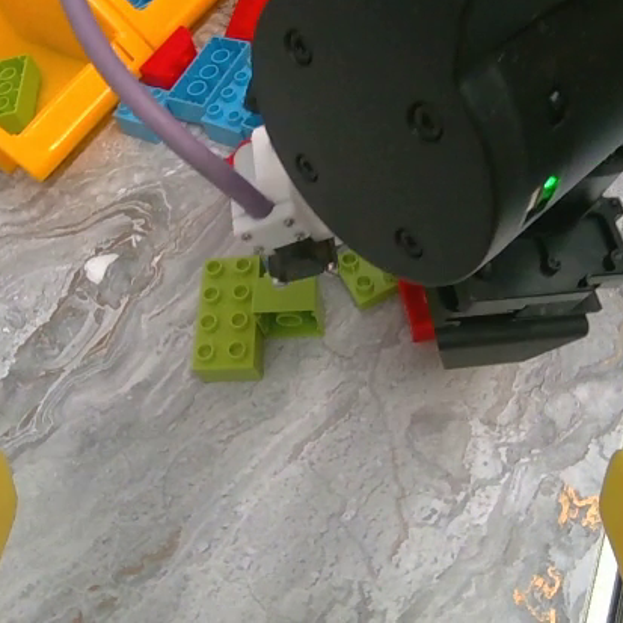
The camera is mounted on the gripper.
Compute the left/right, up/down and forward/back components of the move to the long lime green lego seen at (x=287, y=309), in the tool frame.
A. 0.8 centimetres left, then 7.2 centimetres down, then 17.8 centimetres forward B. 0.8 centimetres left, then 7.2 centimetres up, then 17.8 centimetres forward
A
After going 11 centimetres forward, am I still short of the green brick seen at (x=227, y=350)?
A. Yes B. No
A
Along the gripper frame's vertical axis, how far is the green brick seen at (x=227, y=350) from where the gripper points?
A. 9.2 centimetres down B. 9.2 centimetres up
A
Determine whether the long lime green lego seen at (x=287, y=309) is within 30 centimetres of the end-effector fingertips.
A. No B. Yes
B
